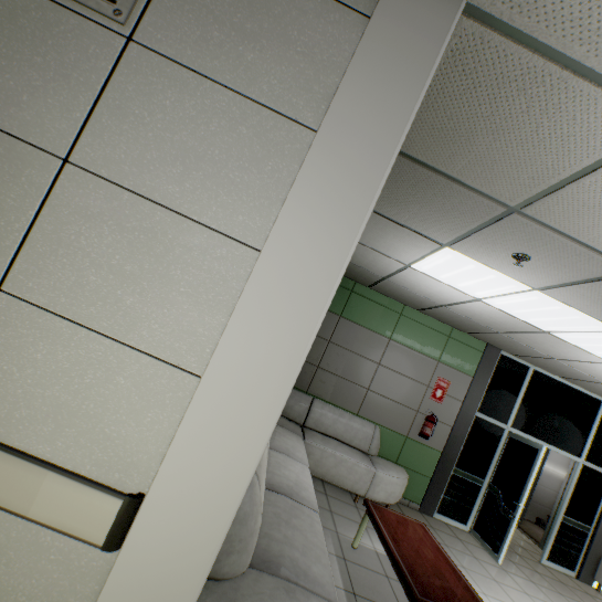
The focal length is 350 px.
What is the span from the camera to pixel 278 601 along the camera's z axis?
1.70 m

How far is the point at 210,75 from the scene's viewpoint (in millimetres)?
1325

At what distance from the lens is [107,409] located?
47.0 inches

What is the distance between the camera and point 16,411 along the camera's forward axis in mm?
1179

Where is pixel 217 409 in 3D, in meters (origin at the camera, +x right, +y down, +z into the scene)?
(-0.28, 0.37, 1.19)

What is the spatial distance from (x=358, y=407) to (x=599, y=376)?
375 centimetres

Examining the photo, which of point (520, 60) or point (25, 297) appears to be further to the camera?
point (520, 60)

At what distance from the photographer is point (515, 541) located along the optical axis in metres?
6.74

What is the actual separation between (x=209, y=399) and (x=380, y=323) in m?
5.48

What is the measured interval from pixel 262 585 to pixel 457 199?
8.95ft

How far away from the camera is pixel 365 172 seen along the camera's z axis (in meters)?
1.29

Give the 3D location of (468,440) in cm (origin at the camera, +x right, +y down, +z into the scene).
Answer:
(311, 258, 629)

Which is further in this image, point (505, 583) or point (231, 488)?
point (505, 583)

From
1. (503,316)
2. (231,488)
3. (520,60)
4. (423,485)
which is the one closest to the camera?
(231,488)

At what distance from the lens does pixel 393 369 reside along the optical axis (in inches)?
248

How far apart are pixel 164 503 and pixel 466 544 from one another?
6.29 meters

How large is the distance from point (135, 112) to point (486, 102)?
1563 mm

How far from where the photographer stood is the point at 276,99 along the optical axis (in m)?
1.33

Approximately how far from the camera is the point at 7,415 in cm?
118

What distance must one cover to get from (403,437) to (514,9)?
6.12m

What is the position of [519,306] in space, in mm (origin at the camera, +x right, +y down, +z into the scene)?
(2527, 71, 4000)

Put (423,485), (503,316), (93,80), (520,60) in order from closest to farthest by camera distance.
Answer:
(93,80) < (520,60) < (503,316) < (423,485)

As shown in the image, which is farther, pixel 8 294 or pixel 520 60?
pixel 520 60
